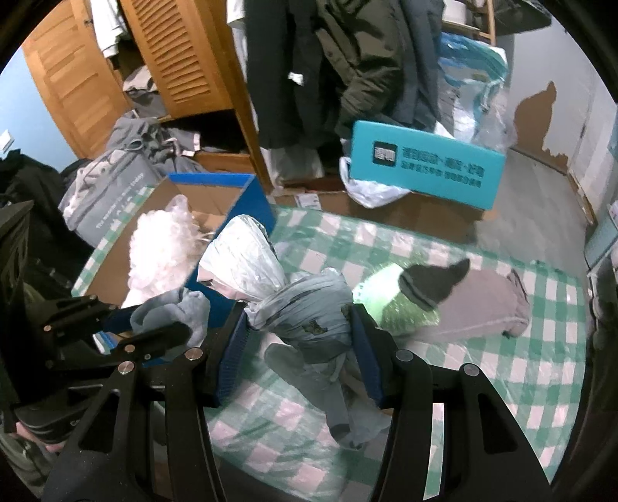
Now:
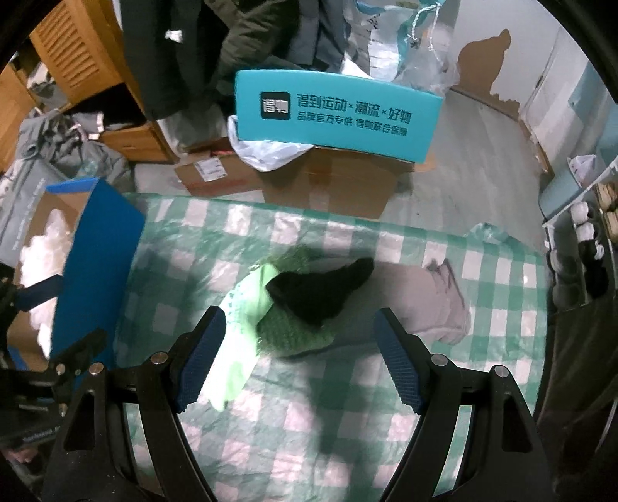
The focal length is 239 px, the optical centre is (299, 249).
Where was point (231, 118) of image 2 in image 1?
[343, 159]
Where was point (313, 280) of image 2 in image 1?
[434, 270]
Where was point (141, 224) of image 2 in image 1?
[272, 226]
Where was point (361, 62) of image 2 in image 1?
[445, 124]
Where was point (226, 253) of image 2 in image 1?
[354, 257]
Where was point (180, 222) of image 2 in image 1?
[315, 229]
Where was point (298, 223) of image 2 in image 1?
[411, 241]
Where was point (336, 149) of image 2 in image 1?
[427, 195]
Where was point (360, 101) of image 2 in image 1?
[448, 157]
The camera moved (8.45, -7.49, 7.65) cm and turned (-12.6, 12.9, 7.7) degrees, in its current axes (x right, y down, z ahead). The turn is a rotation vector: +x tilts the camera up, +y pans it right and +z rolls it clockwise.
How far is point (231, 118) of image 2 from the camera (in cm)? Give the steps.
Same point in image 1: (343, 159)
Lens distortion: too large to triangulate
Depth ≈ 39.8 cm
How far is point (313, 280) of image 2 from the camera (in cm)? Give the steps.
Same point in image 1: (434, 270)
Lens distortion: too large to triangulate
Depth ≈ 19.2 cm
